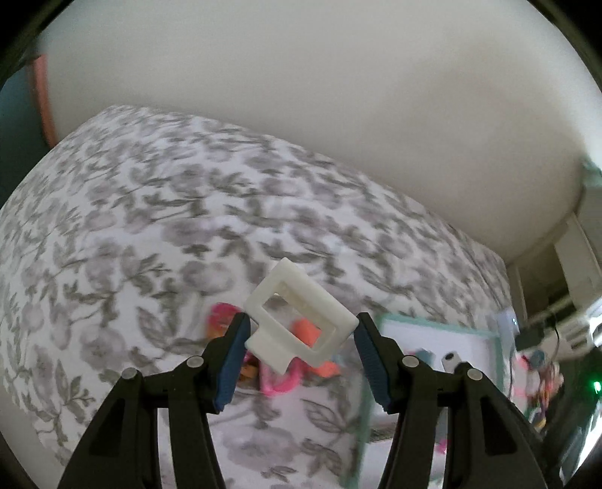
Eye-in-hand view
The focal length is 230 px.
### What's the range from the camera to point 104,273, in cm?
21.8 centimeters

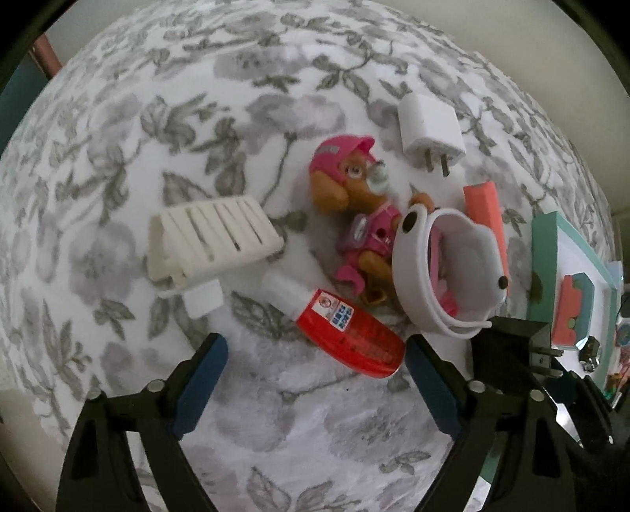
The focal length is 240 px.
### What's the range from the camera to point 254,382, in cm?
11.3 centimeters

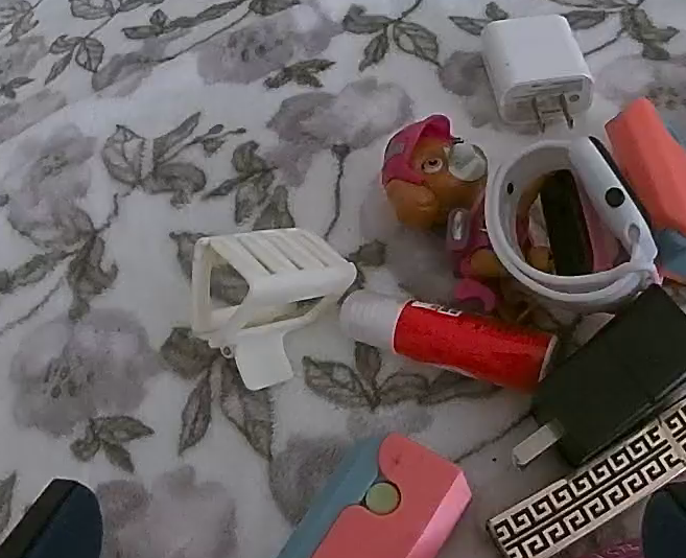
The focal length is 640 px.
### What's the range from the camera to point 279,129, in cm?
29.3 centimeters

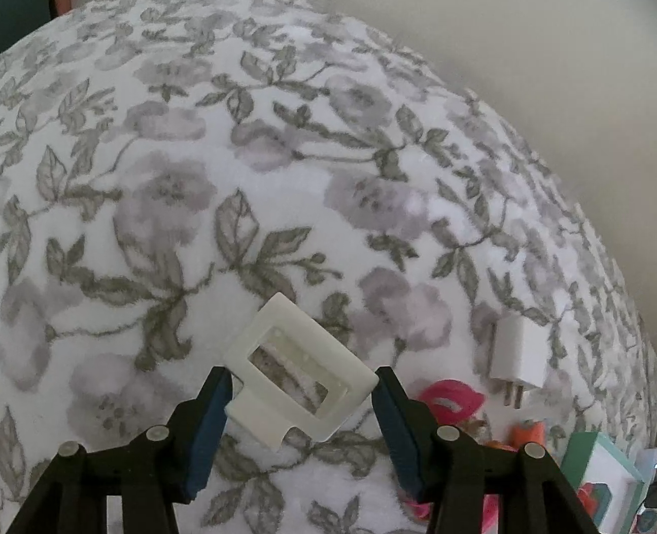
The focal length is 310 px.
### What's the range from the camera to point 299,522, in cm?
11.7 centimeters

